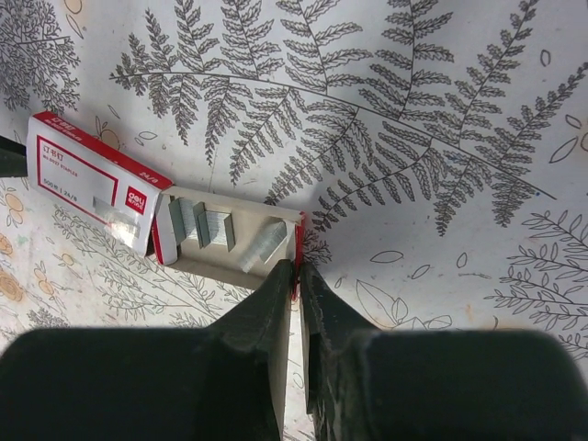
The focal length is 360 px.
| sensor-to-point column 170, row 366 distance | 0.032 metres. |
| lens-to-point column 142, row 145 distance | 0.153 metres. |
| depth to point column 480, row 174 | 0.112 metres. |
| point column 554, row 45 depth | 0.092 metres. |
| camera range to point column 295, row 322 | 0.169 metres. |
| camera-to-point column 72, row 76 distance | 0.150 metres. |
